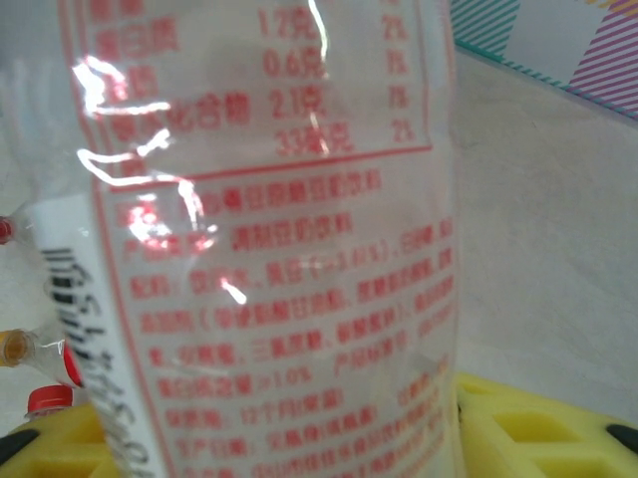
Quick one: depth of the surface at (595, 145)? Report lengths in centimetres. Round it. Answer in a sentence. -> Judging by eye, the surface at (595, 145) is 41 cm from the camera.
Tell me how far into the scene the surface at (522, 460) sits, measured from the camera. Report lengths in centimetres. Round it. Answer in a sentence. -> Measured from the camera, the surface at (522, 460) is 5 cm away.
Could you check if the surface at (588, 102) is closer to the camera than 110 cm? Return a boolean. -> True
How far is the surface at (588, 102) to the surface at (515, 327)? Report lengths in centimetres. Round it. Answer in a sentence. -> Taking depth into account, the surface at (588, 102) and the surface at (515, 327) are 30 cm apart.
Give the depth of the surface at (628, 165) relative to the camera. Report lengths in centimetres. Round it. Answer in a sentence. -> Relative to the camera, the surface at (628, 165) sits at a depth of 39 cm.
How far back from the lens is the surface at (515, 327)? Report lengths in centimetres. Round it. Answer in a sentence. -> The surface at (515, 327) appears at a camera distance of 33 cm.
The surface at (546, 287): more than 20 cm from the lens or not? Return a boolean. -> True
